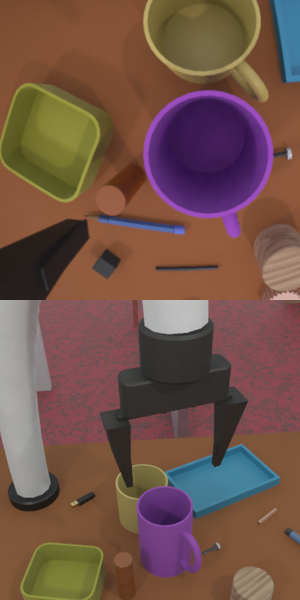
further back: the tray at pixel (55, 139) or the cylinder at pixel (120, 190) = The tray
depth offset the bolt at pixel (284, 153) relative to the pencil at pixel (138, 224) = -0.040 m
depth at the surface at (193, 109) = 0.270 m
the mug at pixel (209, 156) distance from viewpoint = 0.274 m
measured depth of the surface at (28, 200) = 0.328 m
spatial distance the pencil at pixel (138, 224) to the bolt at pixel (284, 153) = 0.166 m
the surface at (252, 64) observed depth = 0.256 m
